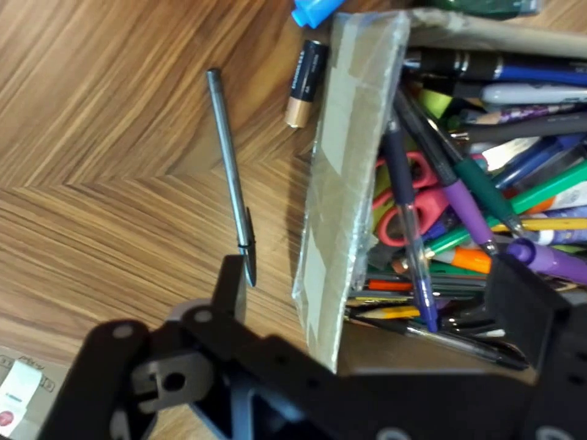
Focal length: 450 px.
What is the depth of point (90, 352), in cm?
10.0
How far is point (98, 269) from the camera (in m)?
0.304
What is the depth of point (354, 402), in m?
0.076
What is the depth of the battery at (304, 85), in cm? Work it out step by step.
Physical size ≈ 5.0 cm
Edges: (294, 127), (317, 40)
Size in the image = √((317 − 294)² + (127 − 40)²) = 90 px
Distance from the camera = focal length × physical size / size in the image = 450 × 5.0 / 90 = 25.0 cm
